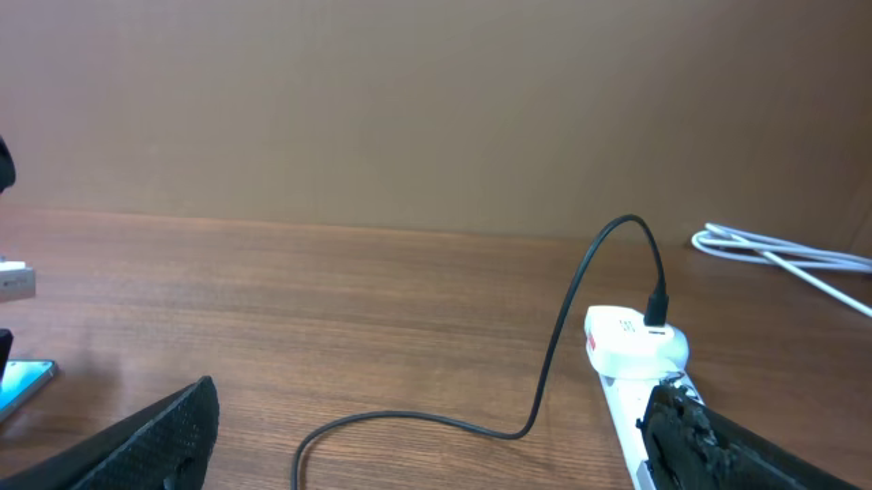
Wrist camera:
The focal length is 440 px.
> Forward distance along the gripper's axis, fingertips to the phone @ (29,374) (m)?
The phone @ (29,374) is 0.198 meters ahead.
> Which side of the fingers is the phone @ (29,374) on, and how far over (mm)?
It's 320 millimeters left.
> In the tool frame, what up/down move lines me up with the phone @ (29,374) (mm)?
Go 168 millimeters down.
